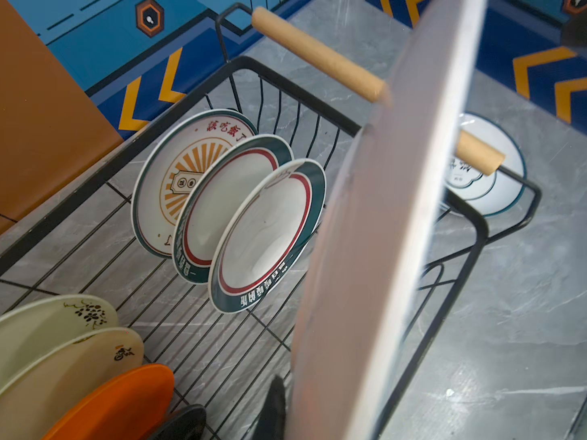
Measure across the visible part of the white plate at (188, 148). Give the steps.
True size ~ 15.1 cm
Edges: (137, 238), (227, 109)
Size in the image = sqrt((227 - 137)**2 + (238 - 109)**2) = 157 px
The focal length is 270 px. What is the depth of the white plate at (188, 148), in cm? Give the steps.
Depth = focal length * true size / size in the image = 270 * 15.1 / 157 = 26.0 cm
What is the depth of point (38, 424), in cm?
24.0
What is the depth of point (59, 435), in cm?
20.1
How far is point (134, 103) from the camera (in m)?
0.45
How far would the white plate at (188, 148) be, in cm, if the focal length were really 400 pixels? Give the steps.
Depth = focal length * true size / size in the image = 400 * 15.1 / 157 = 38.5 cm
